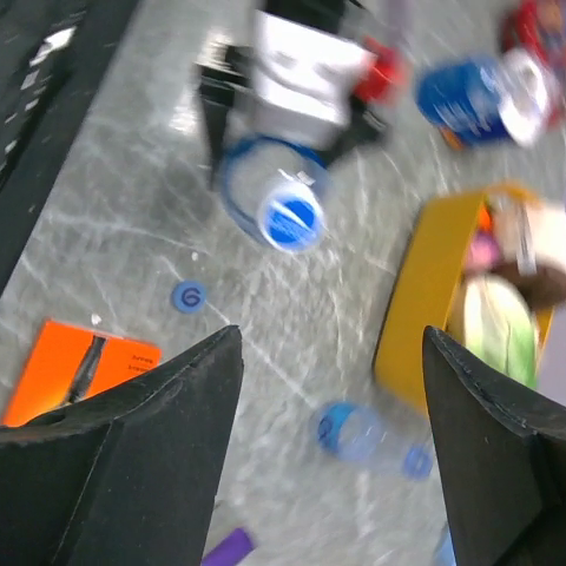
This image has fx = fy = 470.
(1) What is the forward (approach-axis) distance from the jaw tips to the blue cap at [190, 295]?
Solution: Estimated 203mm.
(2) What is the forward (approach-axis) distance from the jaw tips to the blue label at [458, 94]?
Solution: Estimated 339mm.
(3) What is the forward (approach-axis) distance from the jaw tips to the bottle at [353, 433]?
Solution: Estimated 116mm.
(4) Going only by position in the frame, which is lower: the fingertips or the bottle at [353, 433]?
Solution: In the frame, the bottle at [353, 433] appears lower than the fingertips.
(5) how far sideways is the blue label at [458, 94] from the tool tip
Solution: It's 109mm right.
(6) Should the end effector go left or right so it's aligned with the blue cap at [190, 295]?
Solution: Left, that's it.
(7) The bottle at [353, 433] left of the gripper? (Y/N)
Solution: N.
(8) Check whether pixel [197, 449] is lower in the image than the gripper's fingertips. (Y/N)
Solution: Y.
